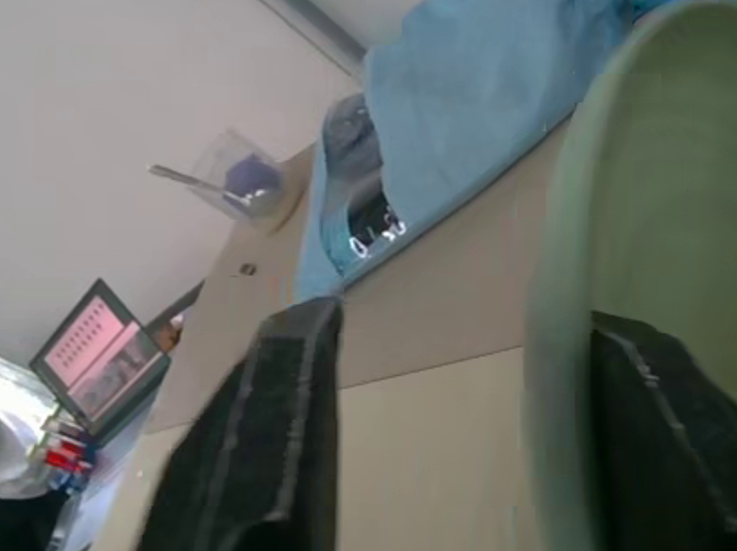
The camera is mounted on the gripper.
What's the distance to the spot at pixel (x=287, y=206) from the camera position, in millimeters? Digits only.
830
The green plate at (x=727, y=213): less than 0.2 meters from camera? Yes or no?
yes
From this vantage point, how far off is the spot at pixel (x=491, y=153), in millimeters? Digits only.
492
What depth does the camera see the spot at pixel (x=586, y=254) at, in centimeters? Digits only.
9.2
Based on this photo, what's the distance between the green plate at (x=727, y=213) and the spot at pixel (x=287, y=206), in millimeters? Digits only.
704
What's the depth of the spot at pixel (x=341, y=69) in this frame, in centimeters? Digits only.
104.9
